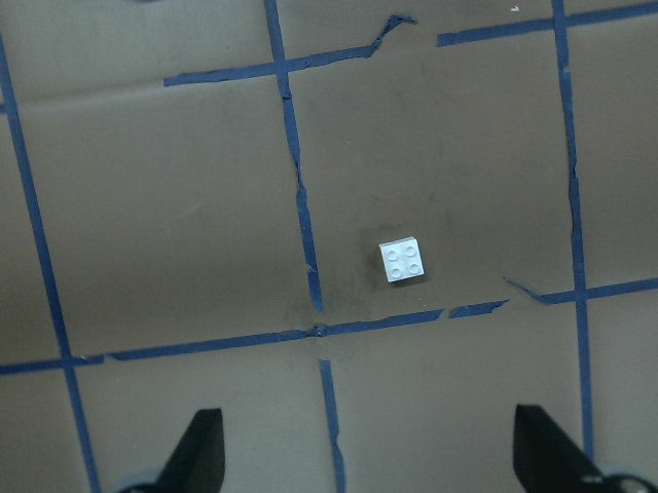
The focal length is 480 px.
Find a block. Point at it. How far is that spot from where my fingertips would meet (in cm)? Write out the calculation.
Where the fingertips would meet: pixel (367, 421), depth ≈ 16.0 cm
Block: pixel (401, 254), depth ≈ 41.1 cm
Forward = object depth − fingertip depth = 41.1 − 16.0 = 25.1 cm
Right of the fingertips ≈ 4.7 cm
Down from the fingertips ≈ -5.1 cm
Total distance = √(forward² + right² + down²) = √(25.1² + 4.7² + (-5.1)²) = 26.0 cm
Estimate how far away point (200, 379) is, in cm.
44.7
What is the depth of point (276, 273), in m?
0.434
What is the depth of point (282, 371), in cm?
44.5
